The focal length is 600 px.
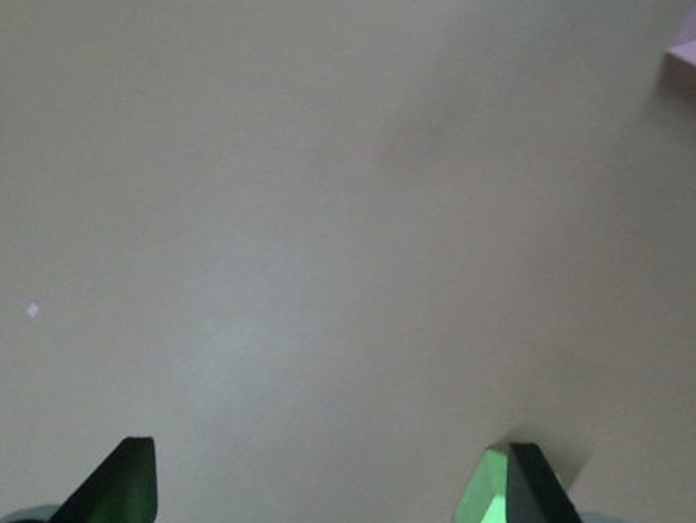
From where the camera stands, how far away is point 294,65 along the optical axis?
41.2 centimetres

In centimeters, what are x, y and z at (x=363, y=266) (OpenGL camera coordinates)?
(1.2, -0.4, -43.9)

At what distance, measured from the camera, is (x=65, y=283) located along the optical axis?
18.28 inches

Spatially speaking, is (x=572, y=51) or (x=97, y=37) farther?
(x=97, y=37)

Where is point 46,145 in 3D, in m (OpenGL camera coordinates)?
(-0.221, 0.085, -0.441)

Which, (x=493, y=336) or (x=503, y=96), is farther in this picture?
(x=493, y=336)

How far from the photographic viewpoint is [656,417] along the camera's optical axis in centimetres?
44.2

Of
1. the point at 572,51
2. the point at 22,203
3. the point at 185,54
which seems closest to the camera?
the point at 572,51

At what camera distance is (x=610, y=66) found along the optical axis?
1.284 feet

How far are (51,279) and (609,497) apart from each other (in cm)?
46.5

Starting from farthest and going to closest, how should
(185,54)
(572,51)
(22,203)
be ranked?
(22,203), (185,54), (572,51)

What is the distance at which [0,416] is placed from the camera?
495mm

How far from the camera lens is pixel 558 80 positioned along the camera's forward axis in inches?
15.62

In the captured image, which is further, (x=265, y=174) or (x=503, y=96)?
(x=265, y=174)

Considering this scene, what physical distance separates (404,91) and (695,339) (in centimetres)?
27.7

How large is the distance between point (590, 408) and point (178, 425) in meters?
0.32

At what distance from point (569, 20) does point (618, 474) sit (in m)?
0.34

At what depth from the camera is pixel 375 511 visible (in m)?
0.48

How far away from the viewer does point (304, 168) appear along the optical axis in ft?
1.40

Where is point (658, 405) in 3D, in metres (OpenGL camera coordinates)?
(0.234, -0.108, -0.439)

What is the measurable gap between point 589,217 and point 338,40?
0.703 feet

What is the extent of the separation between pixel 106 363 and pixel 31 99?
20.6cm

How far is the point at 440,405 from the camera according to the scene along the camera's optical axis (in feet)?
1.50
